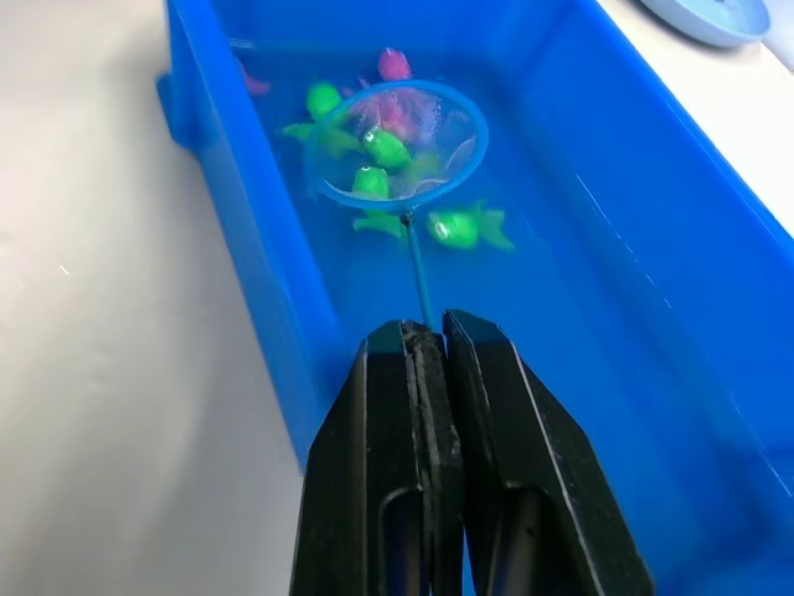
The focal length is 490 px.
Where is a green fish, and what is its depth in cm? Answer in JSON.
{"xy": [387, 149], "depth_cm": 19.9}
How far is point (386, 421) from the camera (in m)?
0.06
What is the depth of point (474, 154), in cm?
18.5
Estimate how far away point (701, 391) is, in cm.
22.1
